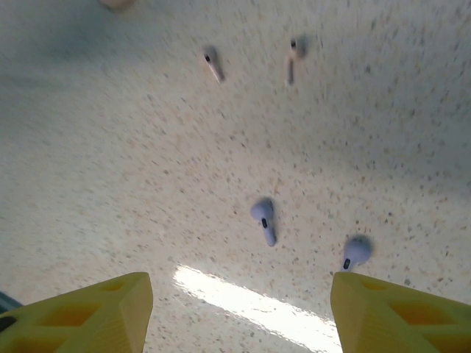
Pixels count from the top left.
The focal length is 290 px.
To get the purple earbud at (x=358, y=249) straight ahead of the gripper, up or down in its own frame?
Down.
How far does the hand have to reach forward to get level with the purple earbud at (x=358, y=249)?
Approx. 8.0 centimeters.
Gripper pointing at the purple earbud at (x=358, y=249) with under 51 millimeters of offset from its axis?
No.
